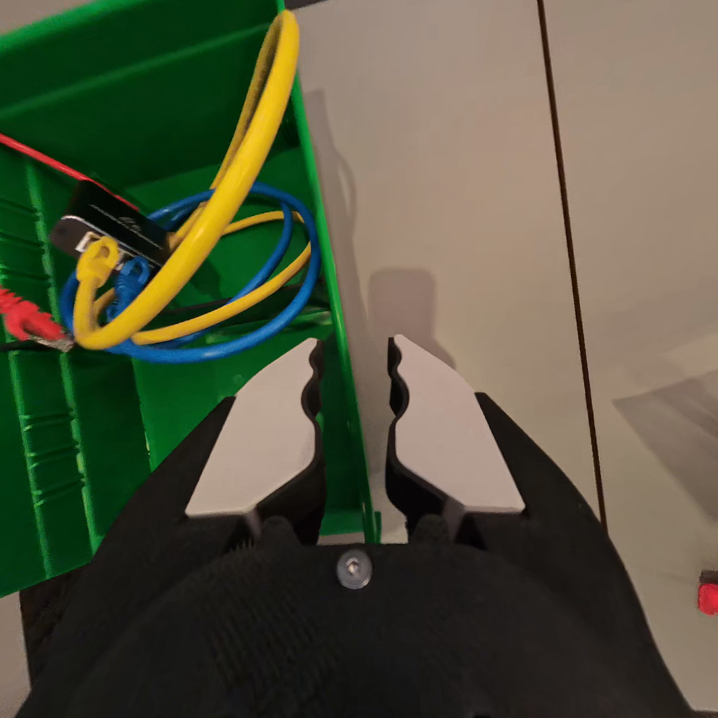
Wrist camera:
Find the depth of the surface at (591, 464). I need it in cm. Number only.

21.4

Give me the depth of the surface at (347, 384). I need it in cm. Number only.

13.5

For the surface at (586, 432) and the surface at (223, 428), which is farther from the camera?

surface at (586, 432)

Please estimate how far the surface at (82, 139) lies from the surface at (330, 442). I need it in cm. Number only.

26.7

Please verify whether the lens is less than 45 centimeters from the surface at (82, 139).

yes

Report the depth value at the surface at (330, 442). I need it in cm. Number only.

23.1

